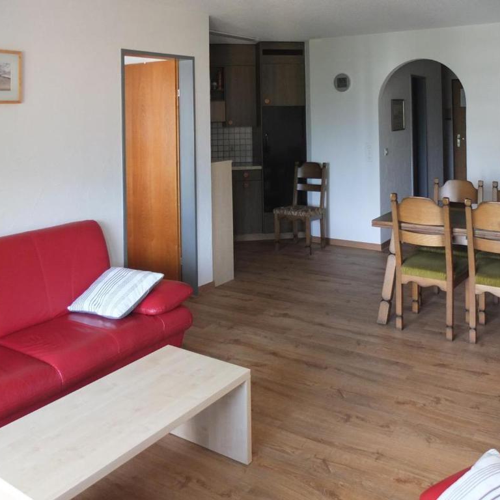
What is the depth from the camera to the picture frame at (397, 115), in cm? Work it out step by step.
Edges: (398, 98), (398, 131)
True span parallel to the image plane ≈ 38.6 cm
Span in pixels = 131 - 98 = 33 px
Focal length ≈ 600 px
Distance from the camera = focal length × true span / span in pixels = 600 × 38.6 / 33 = 701.8 cm
